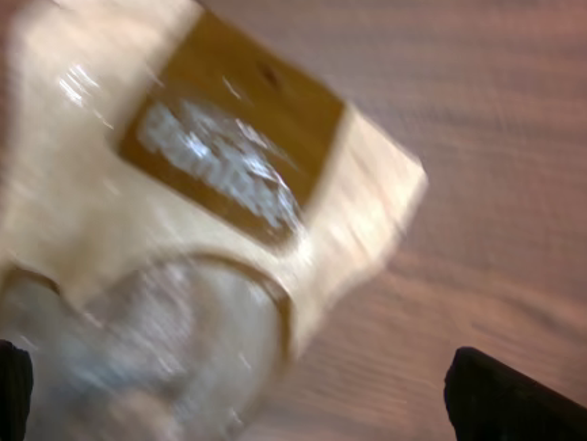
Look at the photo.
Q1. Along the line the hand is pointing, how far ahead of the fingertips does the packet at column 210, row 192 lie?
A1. ~2.5 in.

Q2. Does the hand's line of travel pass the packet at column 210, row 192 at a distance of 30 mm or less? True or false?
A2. True.

